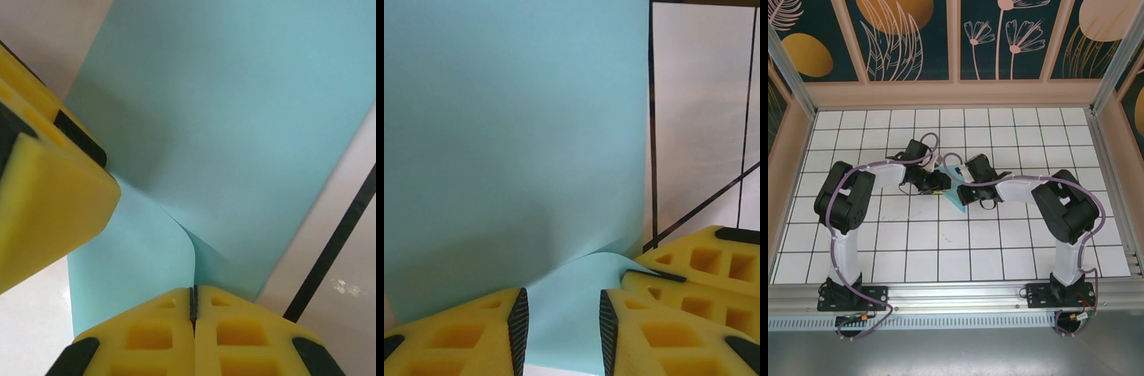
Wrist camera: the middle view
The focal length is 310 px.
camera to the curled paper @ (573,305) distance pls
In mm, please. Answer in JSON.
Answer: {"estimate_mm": 114}
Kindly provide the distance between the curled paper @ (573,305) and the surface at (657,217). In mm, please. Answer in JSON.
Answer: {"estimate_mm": 57}
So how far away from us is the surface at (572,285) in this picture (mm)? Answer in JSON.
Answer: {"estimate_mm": 112}
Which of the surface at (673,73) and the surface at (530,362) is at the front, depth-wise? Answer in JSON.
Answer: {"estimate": "surface at (530,362)"}
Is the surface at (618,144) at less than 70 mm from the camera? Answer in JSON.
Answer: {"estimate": false}
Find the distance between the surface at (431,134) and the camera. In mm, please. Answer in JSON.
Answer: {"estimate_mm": 69}
